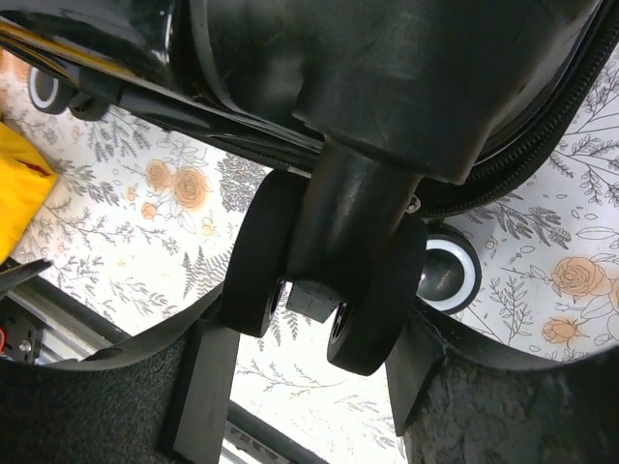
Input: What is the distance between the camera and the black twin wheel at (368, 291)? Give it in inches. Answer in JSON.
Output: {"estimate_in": 3.7}
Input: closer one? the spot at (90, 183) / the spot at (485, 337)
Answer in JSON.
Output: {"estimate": "spot at (485, 337)"}
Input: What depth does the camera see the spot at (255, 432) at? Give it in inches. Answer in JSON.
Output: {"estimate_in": 14.6}
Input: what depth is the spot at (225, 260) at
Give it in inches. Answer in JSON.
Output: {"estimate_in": 13.9}
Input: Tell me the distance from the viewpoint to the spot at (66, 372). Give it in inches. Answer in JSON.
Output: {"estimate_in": 1.7}
